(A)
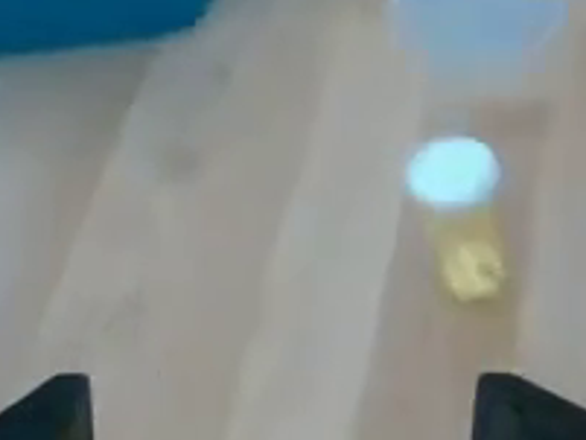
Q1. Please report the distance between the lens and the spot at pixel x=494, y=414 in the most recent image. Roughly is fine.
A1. ~0.10 m

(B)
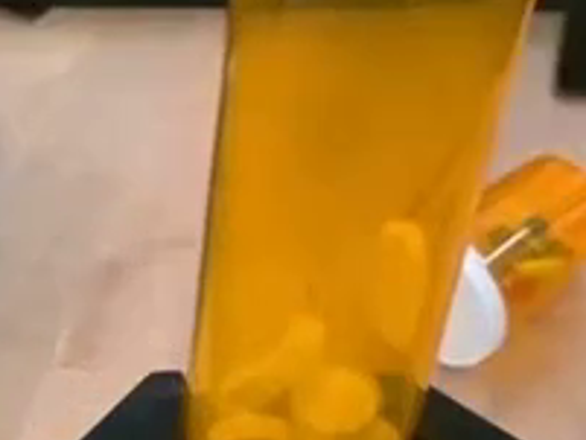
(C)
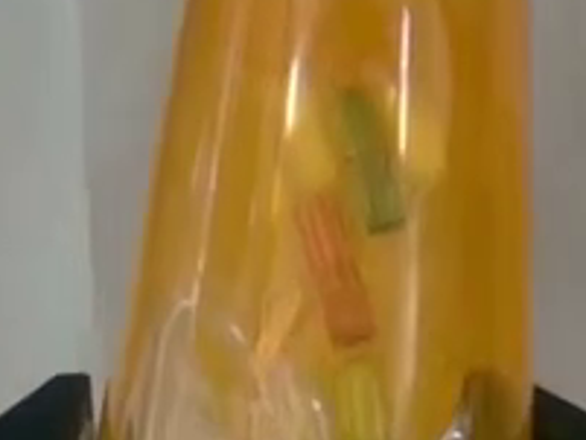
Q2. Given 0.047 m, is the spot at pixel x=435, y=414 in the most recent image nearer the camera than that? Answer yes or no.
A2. No

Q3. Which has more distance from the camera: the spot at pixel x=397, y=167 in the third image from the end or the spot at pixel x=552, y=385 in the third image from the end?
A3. The spot at pixel x=397, y=167 in the third image from the end

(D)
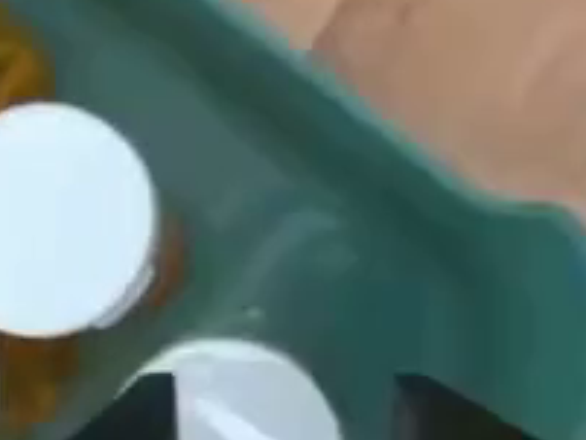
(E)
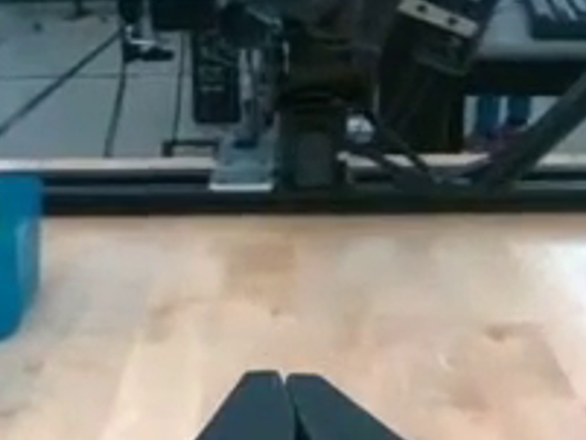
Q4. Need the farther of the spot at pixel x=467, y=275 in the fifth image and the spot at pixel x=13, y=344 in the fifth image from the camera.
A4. The spot at pixel x=467, y=275 in the fifth image

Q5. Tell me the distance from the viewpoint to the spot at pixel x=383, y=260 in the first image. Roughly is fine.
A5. ~0.35 m

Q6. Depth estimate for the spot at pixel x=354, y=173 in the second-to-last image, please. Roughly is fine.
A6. ~0.23 m

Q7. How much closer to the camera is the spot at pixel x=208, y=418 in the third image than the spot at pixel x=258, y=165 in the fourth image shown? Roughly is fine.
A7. 0.17 m

